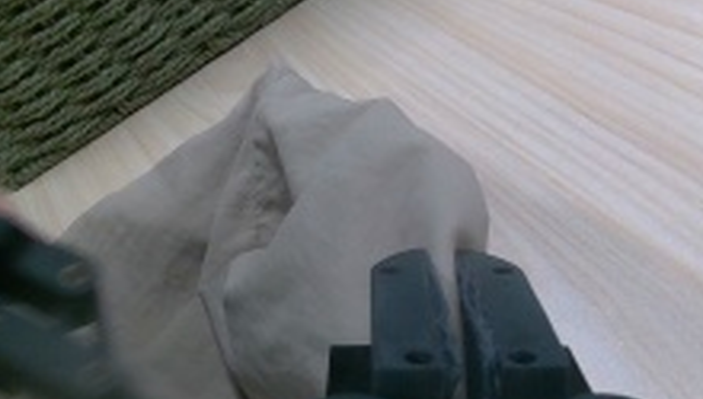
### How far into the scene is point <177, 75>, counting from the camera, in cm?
About 33.4 centimetres.

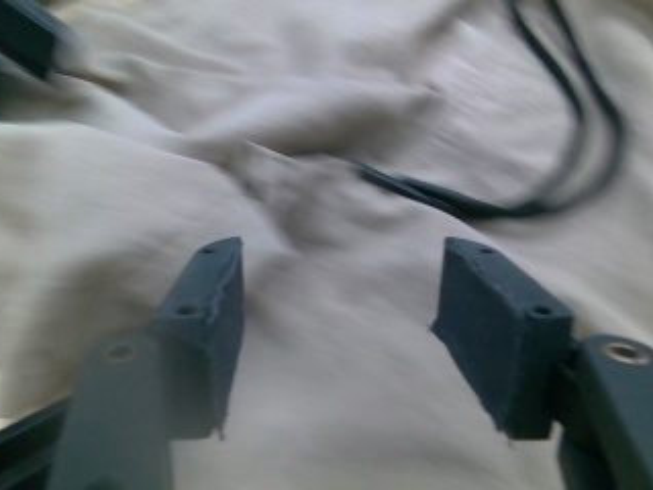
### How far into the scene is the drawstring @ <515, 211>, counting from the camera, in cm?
About 19.3 centimetres.

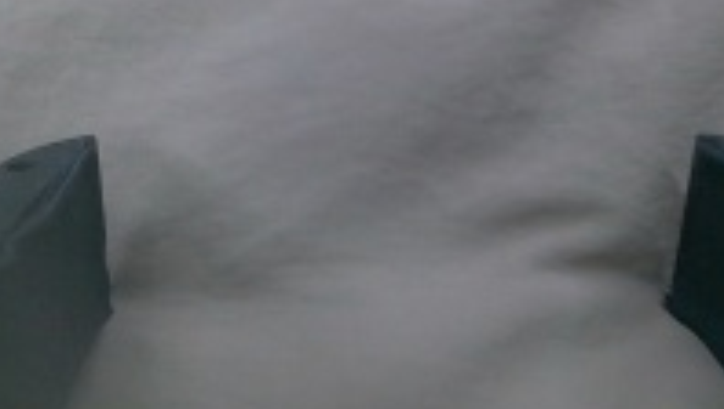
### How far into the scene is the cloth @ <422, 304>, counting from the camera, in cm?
About 9.5 centimetres.

